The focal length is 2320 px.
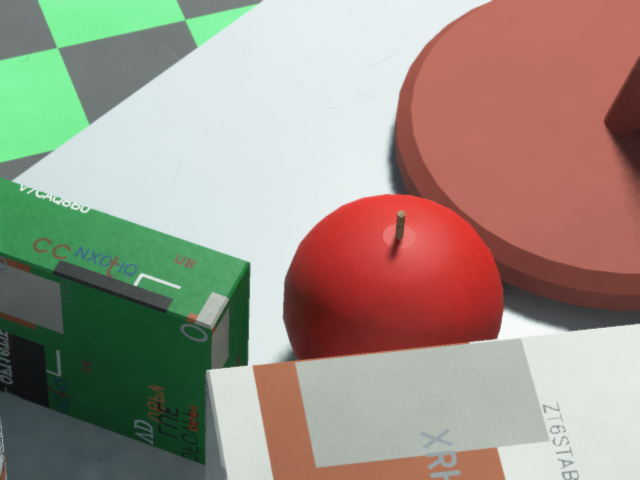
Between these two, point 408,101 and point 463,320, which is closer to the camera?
point 463,320

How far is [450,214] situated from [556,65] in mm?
122

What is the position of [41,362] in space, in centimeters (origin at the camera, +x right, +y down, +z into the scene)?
(-8.6, 3.8, 71.3)

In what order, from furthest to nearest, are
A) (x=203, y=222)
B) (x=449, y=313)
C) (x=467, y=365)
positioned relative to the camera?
(x=203, y=222), (x=449, y=313), (x=467, y=365)

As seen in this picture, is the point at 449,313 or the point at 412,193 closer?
the point at 449,313

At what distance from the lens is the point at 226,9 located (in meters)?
0.856

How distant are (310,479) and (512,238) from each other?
24.9cm

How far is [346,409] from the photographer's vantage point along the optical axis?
54.1cm

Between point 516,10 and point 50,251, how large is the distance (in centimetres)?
23.0

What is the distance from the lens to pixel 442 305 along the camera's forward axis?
0.692 metres

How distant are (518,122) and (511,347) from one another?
25.1 cm

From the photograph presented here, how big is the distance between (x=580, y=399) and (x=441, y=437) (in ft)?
0.116

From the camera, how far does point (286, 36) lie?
2.776 feet

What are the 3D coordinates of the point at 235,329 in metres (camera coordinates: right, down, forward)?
(-0.025, 0.027, 0.692)

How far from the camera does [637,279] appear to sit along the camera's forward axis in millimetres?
753

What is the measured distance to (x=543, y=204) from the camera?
77.2cm

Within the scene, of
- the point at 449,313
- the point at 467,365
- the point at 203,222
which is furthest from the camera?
the point at 203,222

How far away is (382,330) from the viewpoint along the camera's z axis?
690mm

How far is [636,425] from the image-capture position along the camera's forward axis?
1.775 ft

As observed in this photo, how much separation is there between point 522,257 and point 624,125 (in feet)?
0.219

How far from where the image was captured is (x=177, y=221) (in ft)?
2.574

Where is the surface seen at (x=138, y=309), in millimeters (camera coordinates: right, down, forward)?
(-53, 20, 673)
